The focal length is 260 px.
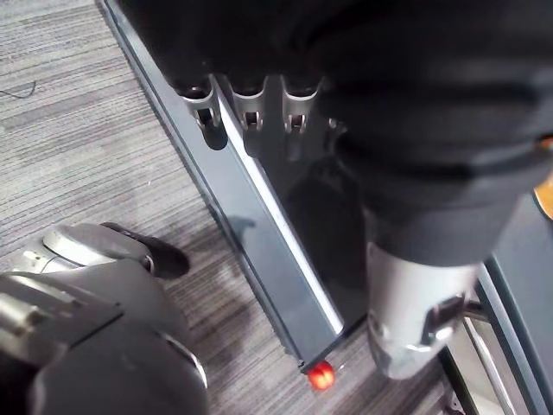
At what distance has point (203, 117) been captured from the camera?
0.467 feet

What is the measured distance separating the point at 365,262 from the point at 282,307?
195mm

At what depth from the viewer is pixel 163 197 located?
0.574 meters

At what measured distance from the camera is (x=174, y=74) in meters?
0.096

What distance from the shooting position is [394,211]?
2.80 inches

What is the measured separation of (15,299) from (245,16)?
17.8 cm

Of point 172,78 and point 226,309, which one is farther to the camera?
point 226,309

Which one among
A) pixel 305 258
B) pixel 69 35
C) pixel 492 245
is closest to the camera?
pixel 492 245

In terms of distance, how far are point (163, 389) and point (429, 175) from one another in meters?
0.158

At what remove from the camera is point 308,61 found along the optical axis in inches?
2.79

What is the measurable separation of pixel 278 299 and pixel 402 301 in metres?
0.414

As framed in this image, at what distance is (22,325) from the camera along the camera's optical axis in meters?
0.124

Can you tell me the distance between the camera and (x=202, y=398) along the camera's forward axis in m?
0.162

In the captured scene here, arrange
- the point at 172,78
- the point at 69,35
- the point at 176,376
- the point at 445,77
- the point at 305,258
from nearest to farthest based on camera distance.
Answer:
the point at 445,77
the point at 172,78
the point at 176,376
the point at 305,258
the point at 69,35

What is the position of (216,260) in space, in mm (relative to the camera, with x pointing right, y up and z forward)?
(-154, -104, 596)

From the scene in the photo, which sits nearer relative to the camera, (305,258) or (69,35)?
(305,258)

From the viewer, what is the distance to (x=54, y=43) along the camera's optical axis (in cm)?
53.4

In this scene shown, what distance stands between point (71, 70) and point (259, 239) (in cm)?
52.6

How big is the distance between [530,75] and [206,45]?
7.7 centimetres

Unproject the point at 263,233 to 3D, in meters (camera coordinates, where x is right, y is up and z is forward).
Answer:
(-0.037, -0.035, 0.486)

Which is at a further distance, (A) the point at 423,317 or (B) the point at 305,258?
(B) the point at 305,258

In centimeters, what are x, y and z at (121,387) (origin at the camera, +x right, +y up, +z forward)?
(-7.4, -7.9, 12.0)

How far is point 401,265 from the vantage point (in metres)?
0.081
